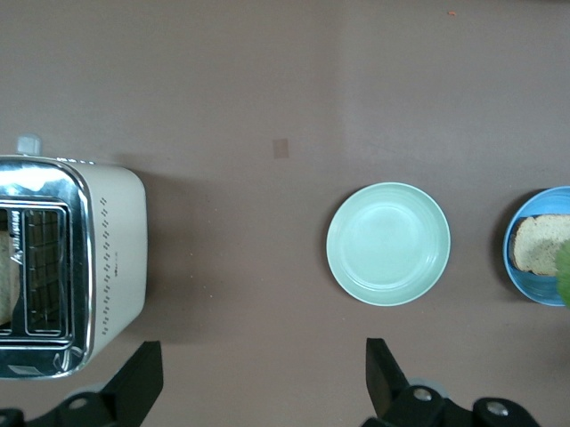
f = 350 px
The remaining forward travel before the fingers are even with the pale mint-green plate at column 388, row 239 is 15.6 inches.
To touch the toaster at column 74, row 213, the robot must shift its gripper 8.6 inches to the left, 1.9 inches up and 8.1 inches forward.
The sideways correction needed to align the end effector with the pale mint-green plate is 6.8 inches to the right.
